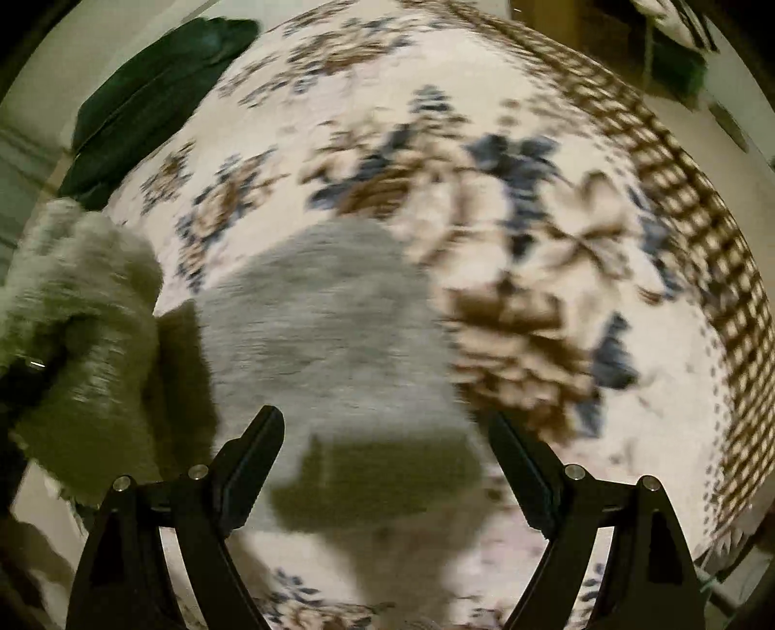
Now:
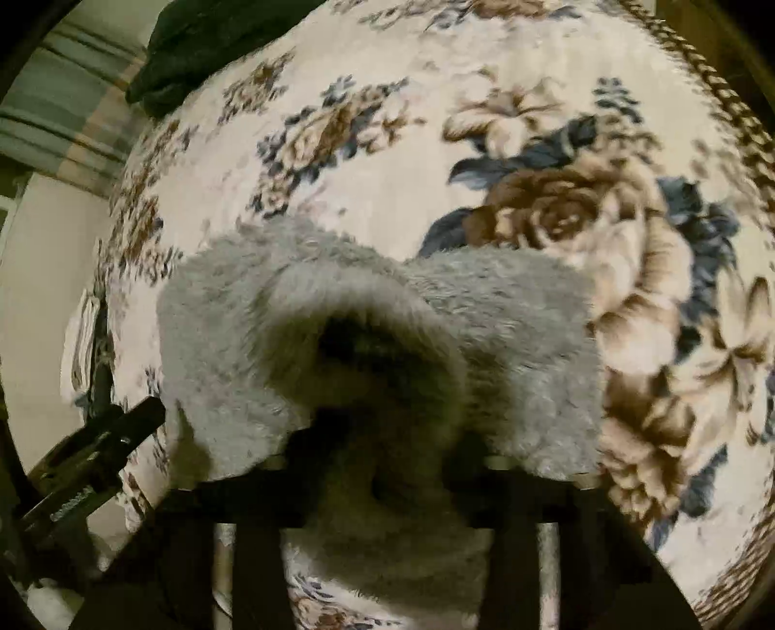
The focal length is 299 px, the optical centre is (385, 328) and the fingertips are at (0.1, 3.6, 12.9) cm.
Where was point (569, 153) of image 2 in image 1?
[390, 158]
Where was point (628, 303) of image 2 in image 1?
[450, 238]
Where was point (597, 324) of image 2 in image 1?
[426, 263]
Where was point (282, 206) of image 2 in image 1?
[200, 266]
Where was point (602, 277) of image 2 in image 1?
[423, 230]
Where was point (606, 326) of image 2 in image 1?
[435, 261]
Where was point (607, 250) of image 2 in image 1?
[422, 210]
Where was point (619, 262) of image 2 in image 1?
[432, 215]
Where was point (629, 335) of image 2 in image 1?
[459, 260]
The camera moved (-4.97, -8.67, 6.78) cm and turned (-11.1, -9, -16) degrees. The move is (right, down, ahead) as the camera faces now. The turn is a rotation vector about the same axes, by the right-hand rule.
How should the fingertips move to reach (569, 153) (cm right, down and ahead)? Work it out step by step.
Match in image 1: (390, 158)
Lens distortion: too large to triangulate
Estimated depth ≈ 19.0 cm
Right of the camera ≈ 16.1 cm
Down from the camera ≈ -15.3 cm
Offset = (right, down, depth) − fingertips = (16.1, -15.3, 19.0) − (0.1, 3.6, 12.9) = (16.0, -18.9, 6.1) cm
Would closing now pinch that exact spot? no
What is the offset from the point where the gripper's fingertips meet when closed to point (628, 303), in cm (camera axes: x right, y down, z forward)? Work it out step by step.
Match in image 1: (450, 238)
Lens distortion: noticeable, but triangulation still works here
With the camera's turn undone = (450, 238) rotated by (11.1, 9, 16) degrees = (543, 196)
Disparity in y = 196 − 303 = -107 px
Pixels from centre = 196 − 328 = -132 px
Depth = (focal length × move down − pixels from centre × move ahead) / disparity = (299 × (-8.67) − (-132) × 6.78) / (-107) = (-2592.33 − (-894.96)) / (-107) = -1697.37 / (-107) = 15.9 cm
Right of the camera ≈ 17.3 cm
Down from the camera ≈ -1.8 cm
Offset = (right, down, depth) − fingertips = (17.3, -1.8, 15.9) − (0.1, 3.6, 12.9) = (17.2, -5.4, 3.0) cm
Would closing now pinch that exact spot? no
